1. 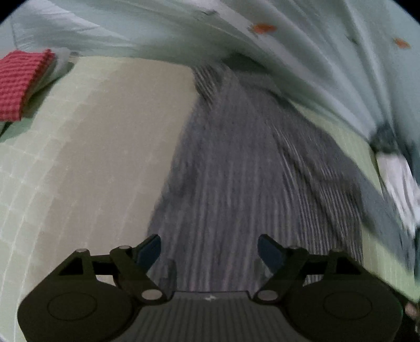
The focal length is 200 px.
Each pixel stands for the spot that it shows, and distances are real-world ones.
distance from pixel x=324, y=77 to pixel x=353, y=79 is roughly 9 cm
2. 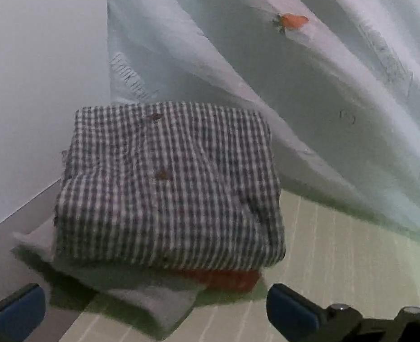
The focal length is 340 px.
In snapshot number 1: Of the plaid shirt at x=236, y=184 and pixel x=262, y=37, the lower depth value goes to the plaid shirt at x=236, y=184.
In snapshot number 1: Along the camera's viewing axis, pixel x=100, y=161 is 25 cm out.
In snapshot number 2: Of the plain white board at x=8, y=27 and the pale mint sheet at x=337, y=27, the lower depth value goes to the plain white board.
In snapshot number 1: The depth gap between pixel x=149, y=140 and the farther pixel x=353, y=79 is 7 cm.
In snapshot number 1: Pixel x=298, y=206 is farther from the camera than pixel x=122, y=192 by 4 cm.
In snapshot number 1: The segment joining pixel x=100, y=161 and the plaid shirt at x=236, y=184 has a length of 19 cm.
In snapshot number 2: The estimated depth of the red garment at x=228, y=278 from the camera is 35 cm.
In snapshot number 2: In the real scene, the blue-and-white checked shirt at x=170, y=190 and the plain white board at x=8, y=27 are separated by 29 cm, point to point.
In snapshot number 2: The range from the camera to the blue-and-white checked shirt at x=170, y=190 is 32 cm.
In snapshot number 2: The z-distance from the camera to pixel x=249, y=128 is 38 cm.
